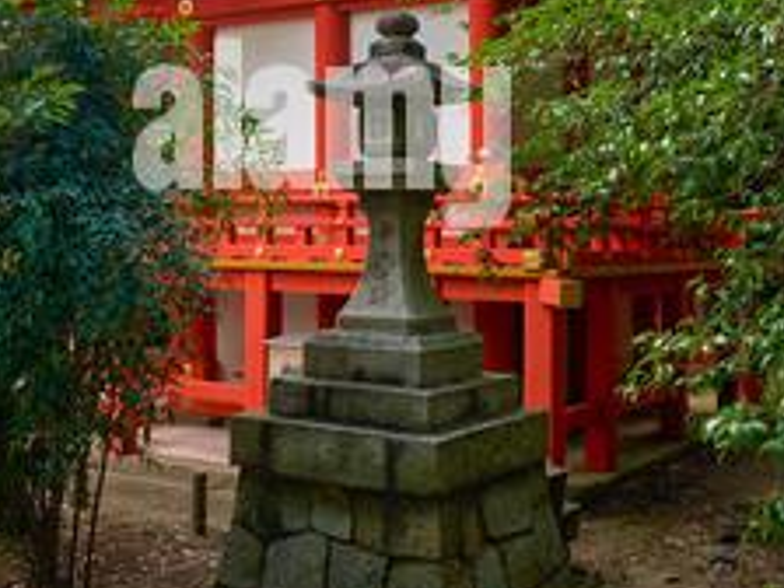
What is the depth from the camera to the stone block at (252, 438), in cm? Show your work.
Edges: (250, 414), (250, 467)
Physical size across the view ≈ 21.4 cm
Size in the image = 467 − 414 = 53 px
Focal length ≈ 1030 px
Depth = focal length × physical size / size in the image = 1030 × 21.4 / 53 = 415.9 cm
